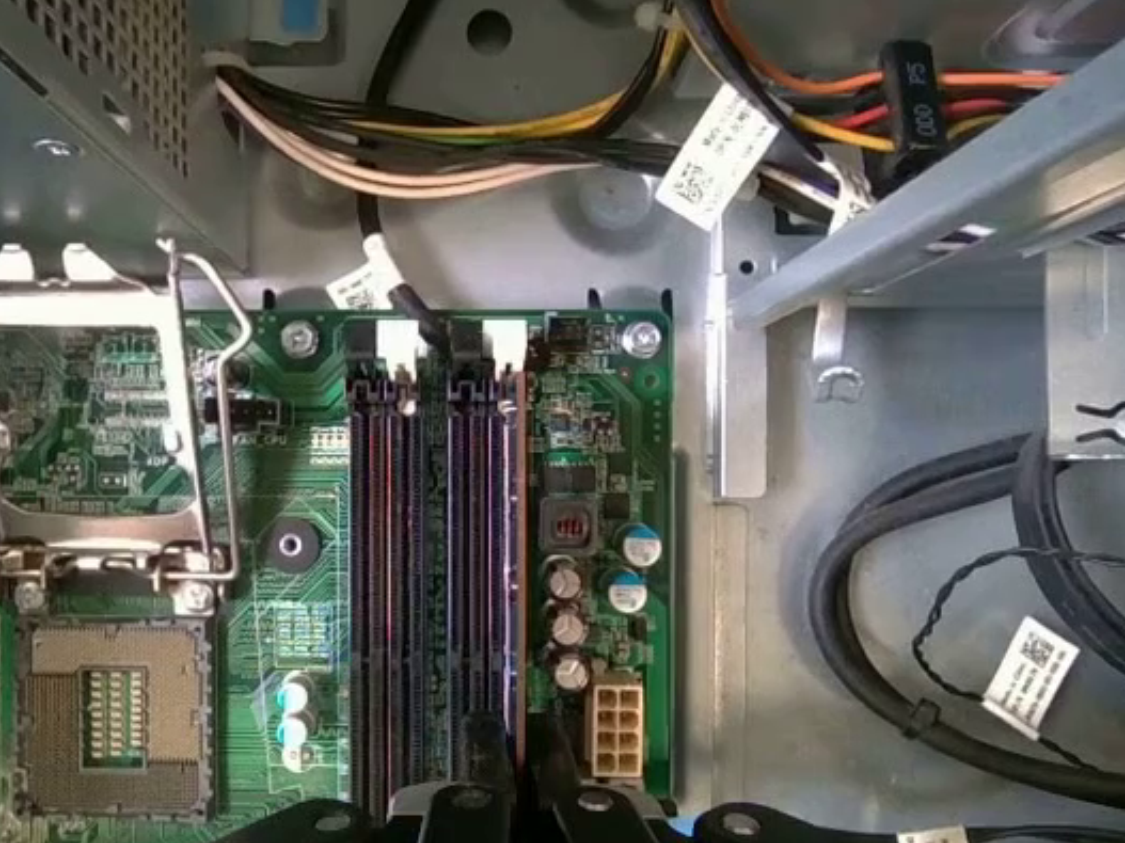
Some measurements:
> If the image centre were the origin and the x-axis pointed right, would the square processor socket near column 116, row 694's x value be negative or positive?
negative
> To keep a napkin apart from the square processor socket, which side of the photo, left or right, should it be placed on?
right
